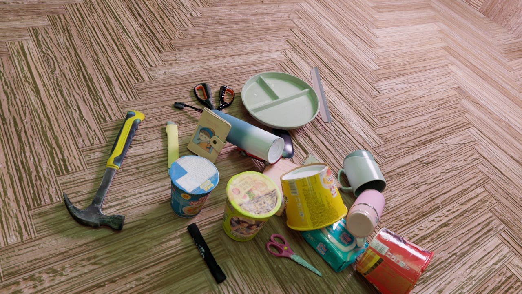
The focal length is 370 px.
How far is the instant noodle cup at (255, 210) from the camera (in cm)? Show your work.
Opposite edges: (248, 171), (248, 240)
True size across the view ≈ 14.3 cm
Apparent size = 240 - 171 = 69 px
Depth = focal length · true size / apparent size = 370 · 14.3 / 69 = 76.7 cm
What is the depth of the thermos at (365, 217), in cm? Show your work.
Opposite edges: (380, 192), (351, 234)
True size across the view ≈ 11.3 cm
Apparent size = √((380 - 351)² + (234 - 192)²) = 51 px
Depth = focal length · true size / apparent size = 370 · 11.3 / 51 = 82.0 cm
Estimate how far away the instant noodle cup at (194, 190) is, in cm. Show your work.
Opposite edges: (192, 155), (192, 217)
True size across the view ≈ 13.0 cm
Apparent size = 217 - 155 = 62 px
Depth = focal length · true size / apparent size = 370 · 13.0 / 62 = 77.6 cm
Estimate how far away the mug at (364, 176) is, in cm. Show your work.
Opposite edges: (360, 149), (380, 192)
True size across the view ≈ 12.2 cm
Apparent size = √((380 - 360)² + (192 - 149)²) = 47 px
Depth = focal length · true size / apparent size = 370 · 12.2 / 47 = 96.0 cm
